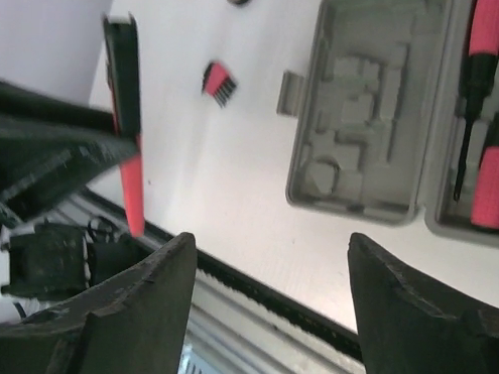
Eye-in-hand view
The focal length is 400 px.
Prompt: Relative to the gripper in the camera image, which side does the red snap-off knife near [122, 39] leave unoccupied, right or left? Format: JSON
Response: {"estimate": "right"}

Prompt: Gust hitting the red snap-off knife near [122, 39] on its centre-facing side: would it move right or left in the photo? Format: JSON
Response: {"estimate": "left"}

